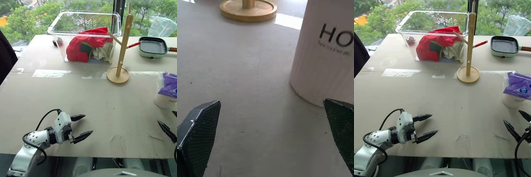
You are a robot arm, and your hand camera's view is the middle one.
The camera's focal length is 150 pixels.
1. Length of the straight line joining the mug seen at column 338, row 59 and the surface at column 245, row 32, in millimetres? Leave out the unit.
166
2. Guess how far the surface at column 233, row 155 is from the lens. (Unit: millimetres) Leave out the unit.
97
3. Is the surface at column 210, row 52 or is the surface at column 303, row 44 the farther one from the camera?
surface at column 210, row 52
4. Need depth of the surface at column 233, row 84 from the camera. (Unit: millimetres) Leave out the unit.
149
5. Okay, how far behind the mug seen at column 338, row 59 does the surface at column 195, row 84 sit, in millimetres? Leave out the unit.
39
6. please estimate depth for the surface at column 199, row 96
(Unit: millimetres) Leave out the unit.
134
7. Depth reading at the surface at column 245, row 32, in millimetres? Leave out the unit.
230
